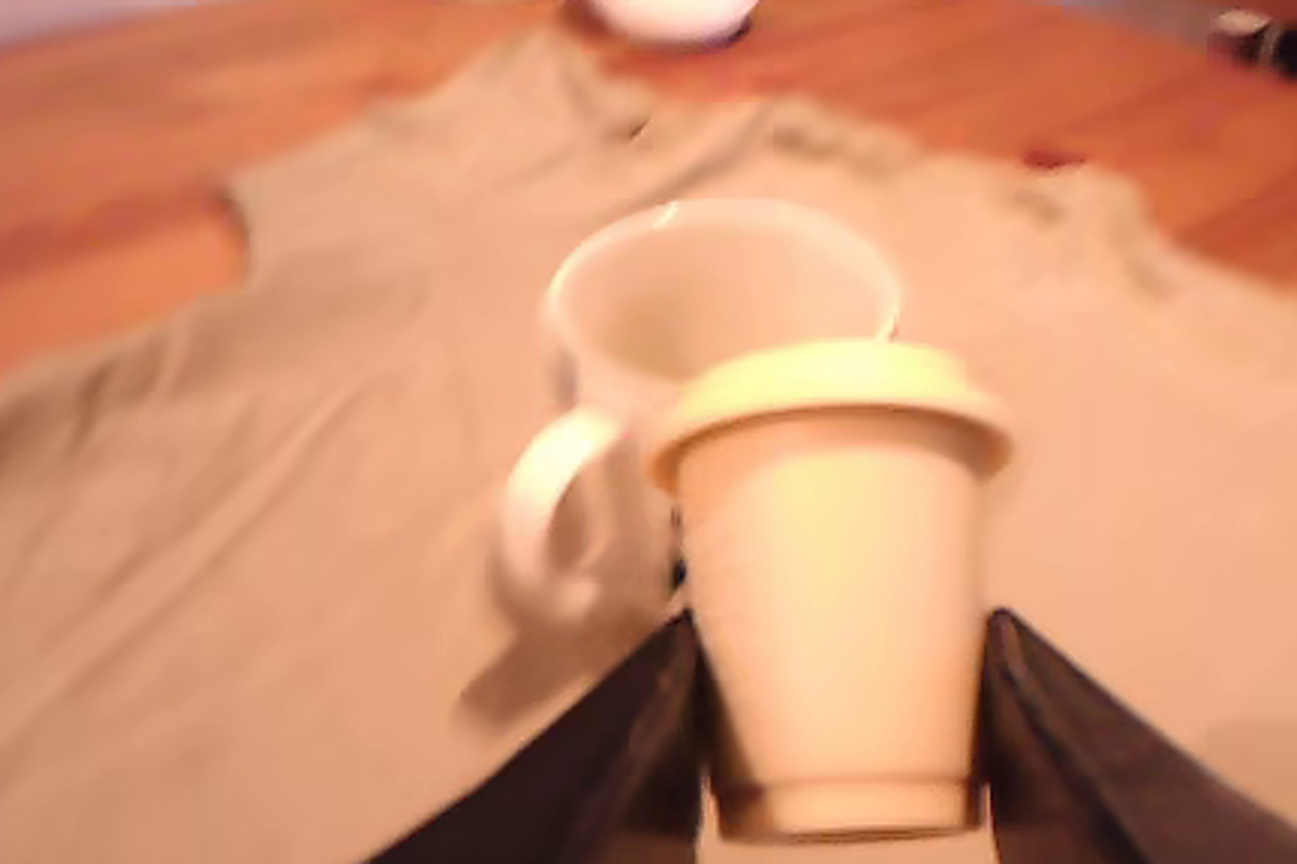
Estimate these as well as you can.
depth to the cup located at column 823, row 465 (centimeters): 12.1
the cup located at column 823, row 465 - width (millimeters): 27
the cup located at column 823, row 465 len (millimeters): 42
